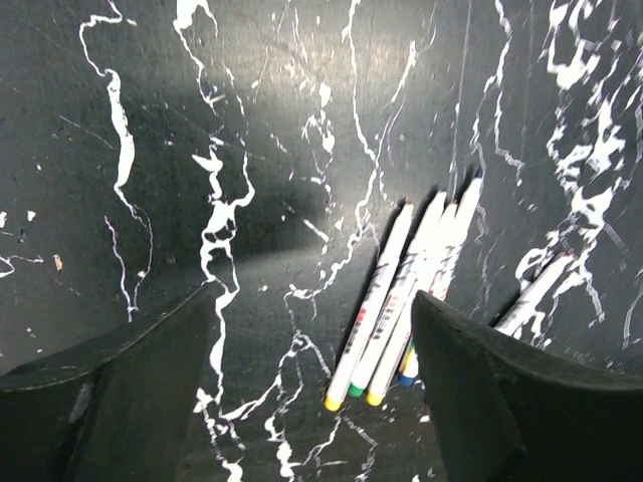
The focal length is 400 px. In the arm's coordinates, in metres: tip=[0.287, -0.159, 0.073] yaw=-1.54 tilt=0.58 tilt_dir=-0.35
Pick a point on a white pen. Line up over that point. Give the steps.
White pen: pixel (389, 258)
Where the gripper would land: (284, 243)
Offset right in the image: about 0.058 m
Offset up in the image: about -0.013 m
Image right, in the arm's axes = (cos(yaw), sin(yaw)) = (cos(-1.54), sin(-1.54)) = (0.031, -1.000)
Image up, in the arm's axes = (-sin(yaw), cos(yaw)) = (1.000, 0.031)
Move = offset right * image right + offset up * image up = 0.058 * (0.031, -1.000) + (-0.013) * (1.000, 0.031) = (-0.011, -0.058) m
Goal = tip + move = (0.287, -0.159) + (-0.011, -0.058) = (0.276, -0.217) m
Length of the move = sqrt((-0.011)^2 + (-0.058)^2) = 0.059 m
Already lined up (within 0.02 m)? 0.059 >= 0.02, so no
